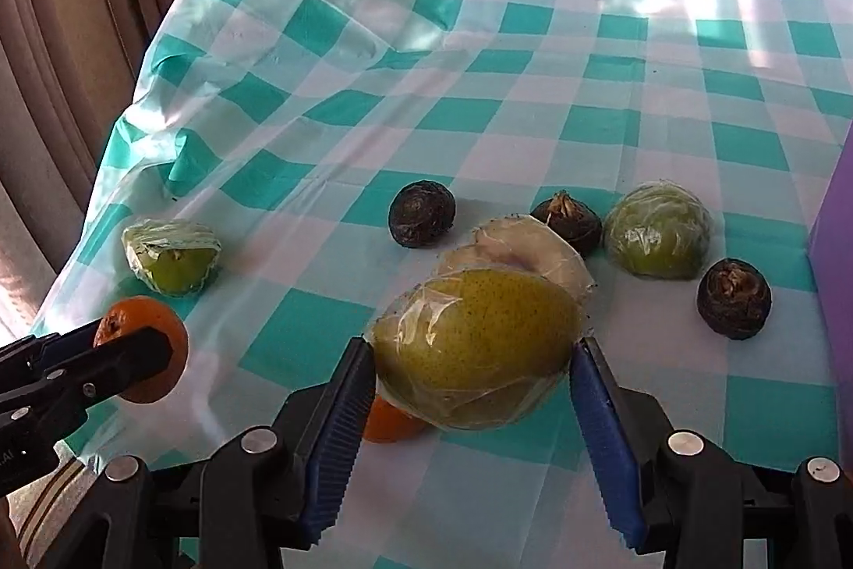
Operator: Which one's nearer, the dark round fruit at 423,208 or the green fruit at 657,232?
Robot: The green fruit.
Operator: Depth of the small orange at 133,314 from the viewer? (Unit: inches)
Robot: About 6.0 in.
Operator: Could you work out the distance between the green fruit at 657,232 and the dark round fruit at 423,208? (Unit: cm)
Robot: About 11.9 cm.
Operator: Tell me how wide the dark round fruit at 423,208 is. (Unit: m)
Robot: About 0.039 m.
